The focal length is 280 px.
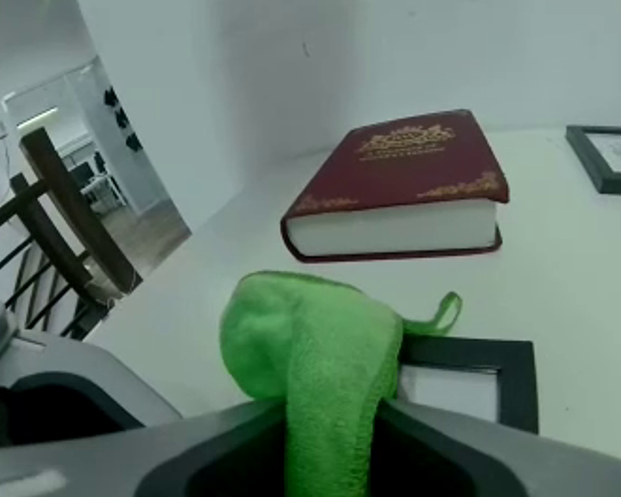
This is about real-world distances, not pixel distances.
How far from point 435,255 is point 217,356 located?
0.546 ft

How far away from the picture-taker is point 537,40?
0.241 metres

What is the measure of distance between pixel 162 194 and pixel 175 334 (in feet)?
15.321

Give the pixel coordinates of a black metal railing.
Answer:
(51,232)

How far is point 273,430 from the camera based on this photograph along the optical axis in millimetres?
83

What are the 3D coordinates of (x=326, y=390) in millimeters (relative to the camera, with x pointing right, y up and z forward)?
(5, -49, 91)

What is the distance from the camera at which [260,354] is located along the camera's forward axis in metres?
0.122

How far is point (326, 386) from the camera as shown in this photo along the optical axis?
0.300ft

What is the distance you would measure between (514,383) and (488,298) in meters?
0.061

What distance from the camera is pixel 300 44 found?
1.258ft

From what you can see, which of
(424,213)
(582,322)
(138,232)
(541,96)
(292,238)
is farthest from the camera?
(138,232)

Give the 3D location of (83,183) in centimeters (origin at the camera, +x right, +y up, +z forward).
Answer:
(-405.0, 118.5, 438.0)

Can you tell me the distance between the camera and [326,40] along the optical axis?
36.4 centimetres

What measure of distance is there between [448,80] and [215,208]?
585 millimetres

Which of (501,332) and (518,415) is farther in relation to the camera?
(501,332)

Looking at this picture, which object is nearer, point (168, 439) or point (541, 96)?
point (168, 439)

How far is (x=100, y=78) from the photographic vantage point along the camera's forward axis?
330.1 centimetres

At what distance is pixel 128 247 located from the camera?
3382mm
